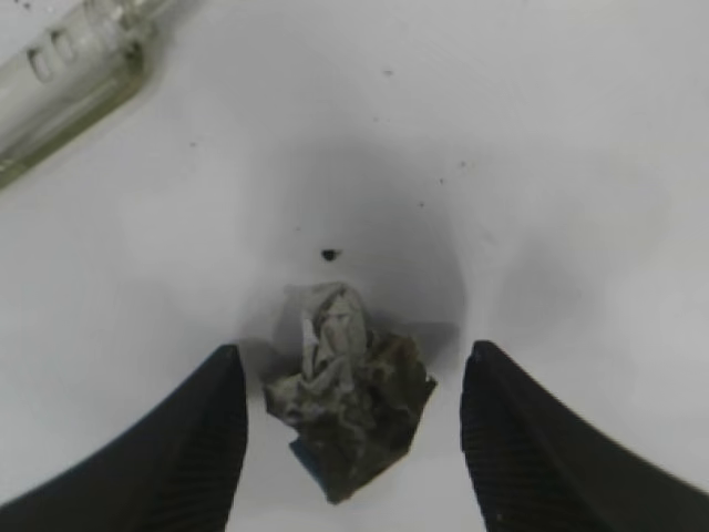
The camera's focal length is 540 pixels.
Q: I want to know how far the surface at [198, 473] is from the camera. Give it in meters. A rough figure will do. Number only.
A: 0.09
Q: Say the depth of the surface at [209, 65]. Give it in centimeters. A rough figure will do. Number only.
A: 10
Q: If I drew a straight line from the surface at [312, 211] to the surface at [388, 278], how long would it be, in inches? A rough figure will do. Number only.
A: 1
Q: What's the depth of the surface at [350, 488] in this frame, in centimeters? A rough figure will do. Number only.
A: 10
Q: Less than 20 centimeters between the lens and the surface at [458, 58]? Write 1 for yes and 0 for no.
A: 1
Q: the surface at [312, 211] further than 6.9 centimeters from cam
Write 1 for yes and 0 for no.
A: 1
